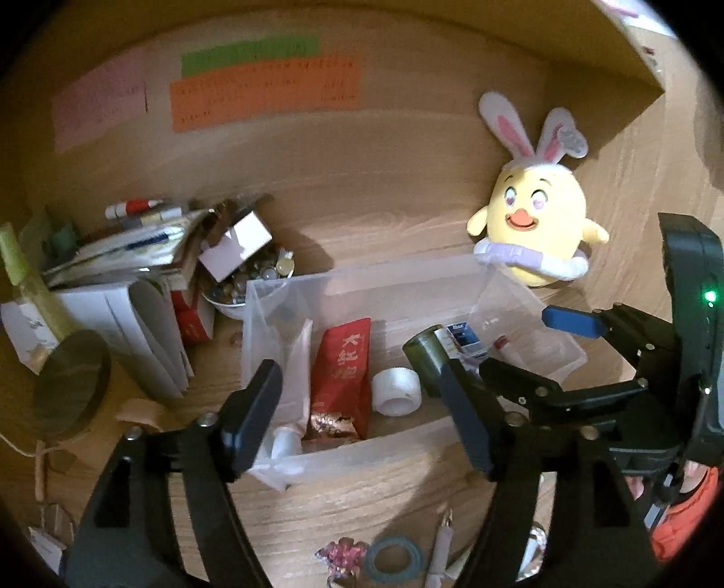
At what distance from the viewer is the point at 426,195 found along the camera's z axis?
1.207 feet

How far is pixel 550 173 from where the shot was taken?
0.28 metres

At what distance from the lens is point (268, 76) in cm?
21.3

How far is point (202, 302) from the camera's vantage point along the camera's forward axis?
0.835 feet

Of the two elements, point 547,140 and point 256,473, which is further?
point 547,140

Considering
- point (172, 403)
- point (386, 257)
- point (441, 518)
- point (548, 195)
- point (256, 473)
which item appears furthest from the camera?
point (386, 257)

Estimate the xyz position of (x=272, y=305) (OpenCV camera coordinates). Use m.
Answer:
(-0.084, 0.011, 0.251)

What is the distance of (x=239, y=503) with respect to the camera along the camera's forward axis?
152mm

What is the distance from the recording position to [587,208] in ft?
1.00

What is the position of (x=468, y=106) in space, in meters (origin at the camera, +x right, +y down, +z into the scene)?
(0.144, -0.252, 0.296)

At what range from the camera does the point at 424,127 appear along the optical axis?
0.992ft

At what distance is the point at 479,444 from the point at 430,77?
1.208 ft

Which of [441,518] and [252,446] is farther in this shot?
[441,518]

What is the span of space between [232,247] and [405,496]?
0.868 ft

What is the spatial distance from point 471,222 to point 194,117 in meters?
0.41

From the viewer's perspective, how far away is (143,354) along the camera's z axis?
170 millimetres

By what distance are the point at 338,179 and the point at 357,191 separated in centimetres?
3.0

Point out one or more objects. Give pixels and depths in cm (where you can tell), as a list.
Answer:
- small blue box [463, 337]
- yellow bunny-eared plush [538, 235]: 29.2 cm
- dark green bottle [422, 352]: 21.3 cm
- white tube [292, 362]: 23.1 cm
- pen [440, 542]
- red packet [342, 362]: 23.7 cm
